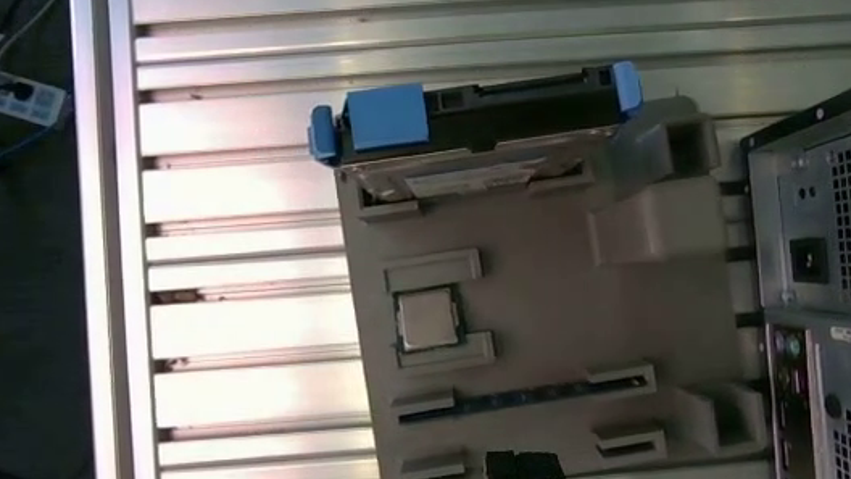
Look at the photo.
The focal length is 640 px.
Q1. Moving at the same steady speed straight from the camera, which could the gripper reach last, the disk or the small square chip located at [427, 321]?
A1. The small square chip

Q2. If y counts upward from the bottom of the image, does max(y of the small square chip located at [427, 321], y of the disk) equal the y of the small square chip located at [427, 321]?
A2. No

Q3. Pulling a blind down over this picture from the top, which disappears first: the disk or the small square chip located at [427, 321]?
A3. The disk

